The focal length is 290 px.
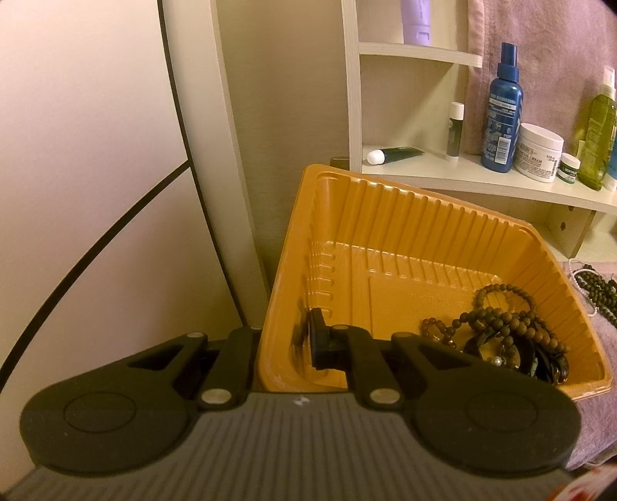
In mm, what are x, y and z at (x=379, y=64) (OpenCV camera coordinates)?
(92, -208, 279)

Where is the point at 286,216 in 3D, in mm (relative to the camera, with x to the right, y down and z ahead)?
(-22, -43, 452)

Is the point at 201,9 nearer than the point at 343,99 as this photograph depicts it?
Yes

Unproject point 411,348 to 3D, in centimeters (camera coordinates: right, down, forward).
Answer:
(3.3, 3.2, 7.8)

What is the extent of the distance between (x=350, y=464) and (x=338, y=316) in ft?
0.550

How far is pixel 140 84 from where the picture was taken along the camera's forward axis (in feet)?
0.767

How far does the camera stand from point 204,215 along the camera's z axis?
15.71 inches

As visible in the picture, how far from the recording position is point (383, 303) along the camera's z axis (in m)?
0.222

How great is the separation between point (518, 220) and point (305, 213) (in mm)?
248

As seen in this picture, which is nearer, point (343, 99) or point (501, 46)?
point (501, 46)

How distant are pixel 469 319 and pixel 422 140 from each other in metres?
0.234

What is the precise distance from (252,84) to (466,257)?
0.323m

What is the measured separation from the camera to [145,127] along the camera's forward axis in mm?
256

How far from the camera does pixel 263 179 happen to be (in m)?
0.412

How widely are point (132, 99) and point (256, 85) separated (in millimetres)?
158

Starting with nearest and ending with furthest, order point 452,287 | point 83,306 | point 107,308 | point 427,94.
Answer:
point 83,306 → point 107,308 → point 452,287 → point 427,94

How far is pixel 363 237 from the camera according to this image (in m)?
0.269

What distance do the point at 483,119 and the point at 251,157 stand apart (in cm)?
31.6

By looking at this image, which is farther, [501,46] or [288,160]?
[288,160]

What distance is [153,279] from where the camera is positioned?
28.9 cm

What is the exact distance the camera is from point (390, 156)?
292 millimetres

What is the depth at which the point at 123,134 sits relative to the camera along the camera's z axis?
0.746ft

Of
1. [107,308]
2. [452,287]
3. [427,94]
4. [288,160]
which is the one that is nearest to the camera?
[107,308]
